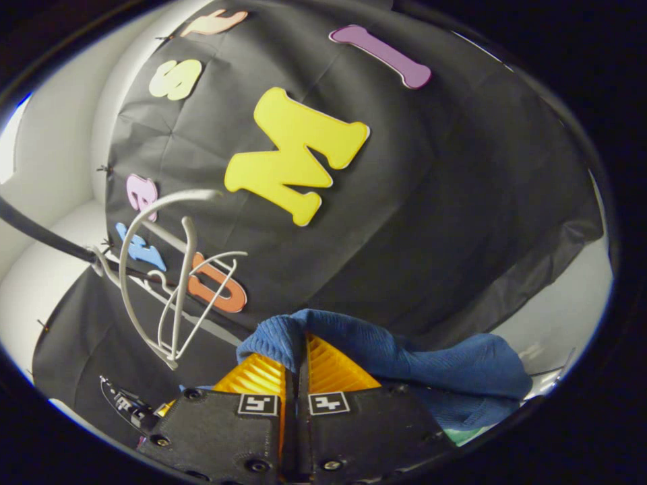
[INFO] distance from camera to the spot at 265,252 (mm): 652
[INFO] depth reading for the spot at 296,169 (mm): 512
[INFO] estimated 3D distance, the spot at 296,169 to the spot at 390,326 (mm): 681
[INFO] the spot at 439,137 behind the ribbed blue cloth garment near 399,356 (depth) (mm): 295
